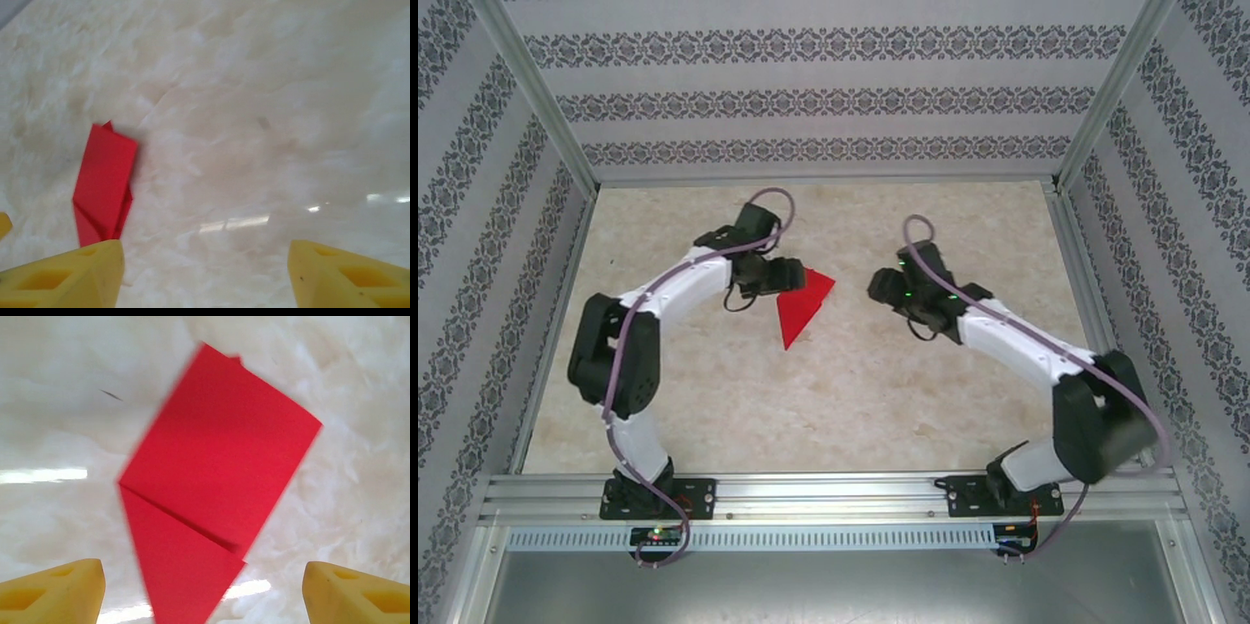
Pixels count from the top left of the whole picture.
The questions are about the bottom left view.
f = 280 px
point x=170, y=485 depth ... 0.171 m.
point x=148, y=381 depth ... 0.162 m.
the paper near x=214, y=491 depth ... 0.180 m.
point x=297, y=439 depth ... 0.195 m.
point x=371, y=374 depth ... 0.213 m.
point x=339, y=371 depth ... 0.204 m.
